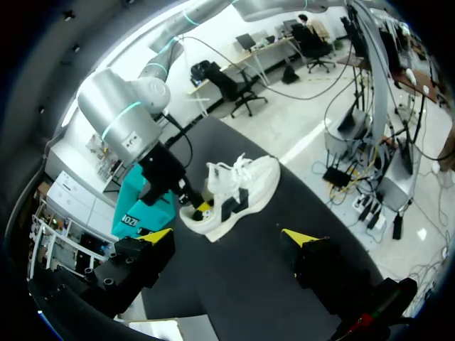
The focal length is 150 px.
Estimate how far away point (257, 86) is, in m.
2.829
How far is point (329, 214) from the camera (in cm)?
26.6
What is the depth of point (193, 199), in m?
0.313
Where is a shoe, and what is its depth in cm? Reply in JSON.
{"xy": [240, 188], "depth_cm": 35.2}
